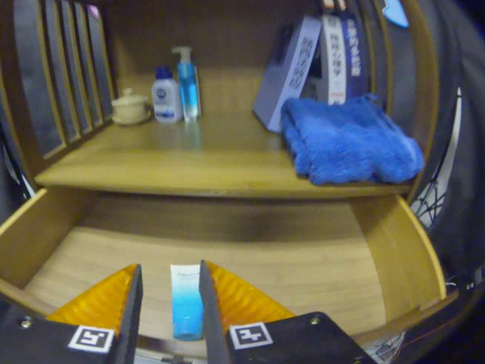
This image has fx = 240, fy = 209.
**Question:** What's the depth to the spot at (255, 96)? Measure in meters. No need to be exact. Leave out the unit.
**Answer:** 0.56

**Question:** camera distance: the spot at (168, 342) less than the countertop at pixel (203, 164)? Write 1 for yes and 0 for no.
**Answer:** 1

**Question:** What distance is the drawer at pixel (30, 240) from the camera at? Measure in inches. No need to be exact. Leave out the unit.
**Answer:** 9

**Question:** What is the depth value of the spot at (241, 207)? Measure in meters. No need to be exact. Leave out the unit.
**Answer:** 0.43

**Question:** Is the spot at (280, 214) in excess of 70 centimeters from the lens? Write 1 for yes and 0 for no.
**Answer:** 0

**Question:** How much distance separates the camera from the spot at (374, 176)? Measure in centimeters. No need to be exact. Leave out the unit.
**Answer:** 27

